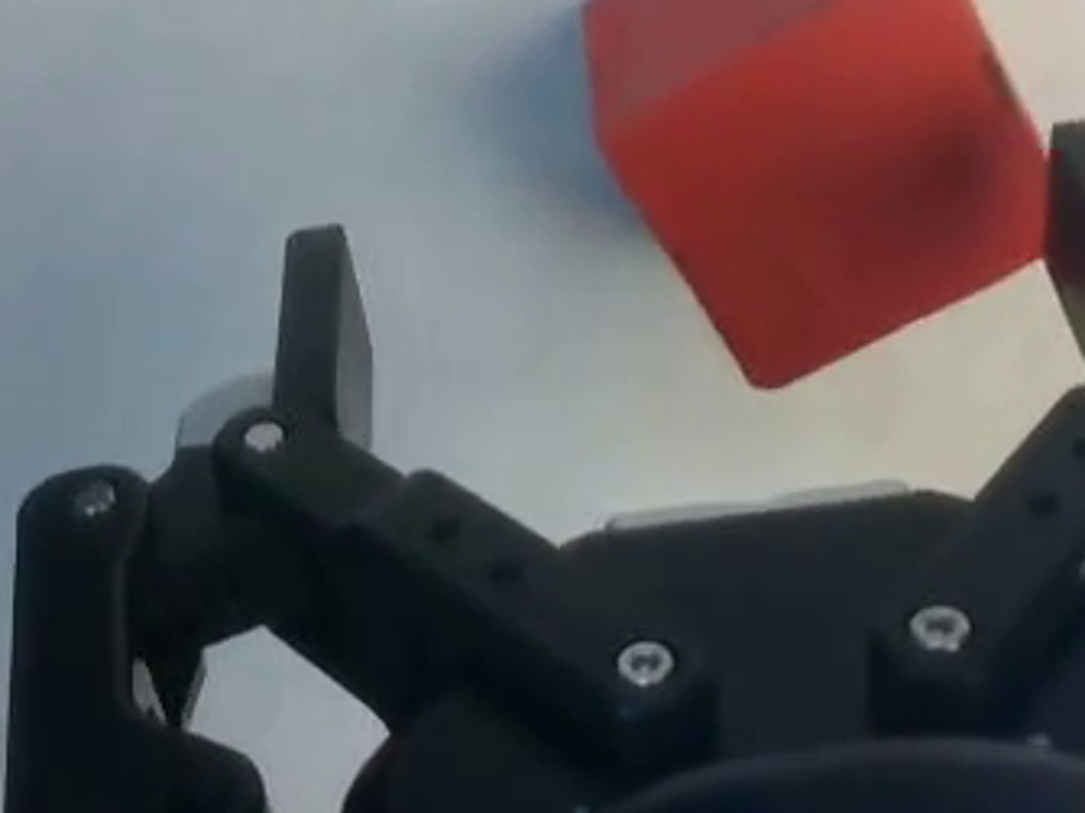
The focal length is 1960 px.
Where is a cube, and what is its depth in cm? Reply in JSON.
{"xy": [814, 108], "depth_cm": 25.2}
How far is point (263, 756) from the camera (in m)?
0.386
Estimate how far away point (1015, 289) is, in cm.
32.4
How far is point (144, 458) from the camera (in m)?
0.347
